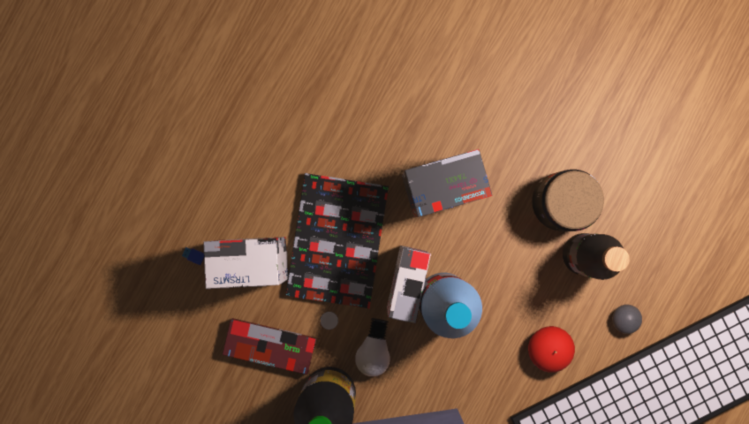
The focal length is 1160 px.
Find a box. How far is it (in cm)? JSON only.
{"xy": [245, 262], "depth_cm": 149.9}
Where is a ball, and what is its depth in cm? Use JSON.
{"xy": [627, 319], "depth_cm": 161.6}
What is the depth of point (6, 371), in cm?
165.7
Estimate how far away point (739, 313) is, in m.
1.64
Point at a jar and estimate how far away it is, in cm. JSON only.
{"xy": [568, 200], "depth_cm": 153.6}
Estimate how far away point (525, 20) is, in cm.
166.2
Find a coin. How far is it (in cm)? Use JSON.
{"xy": [329, 320], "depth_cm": 165.6}
